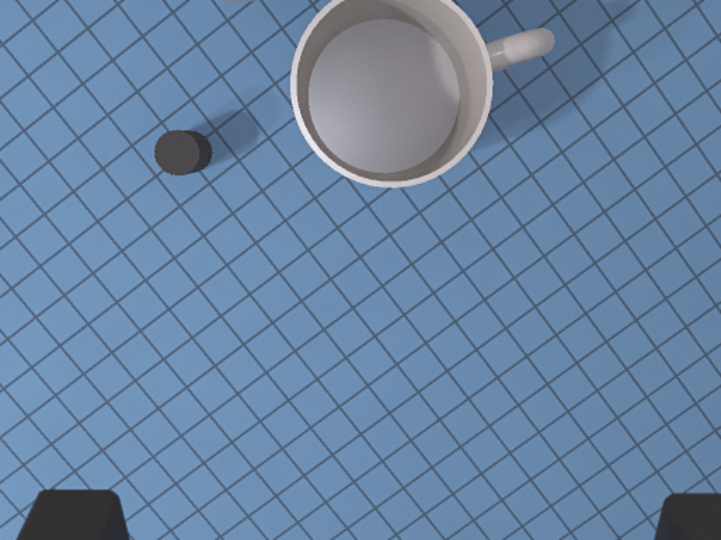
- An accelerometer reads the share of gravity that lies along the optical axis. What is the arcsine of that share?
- 81 degrees
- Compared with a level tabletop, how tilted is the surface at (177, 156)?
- 0 degrees
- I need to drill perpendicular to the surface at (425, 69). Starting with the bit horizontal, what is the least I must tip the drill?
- 90 degrees
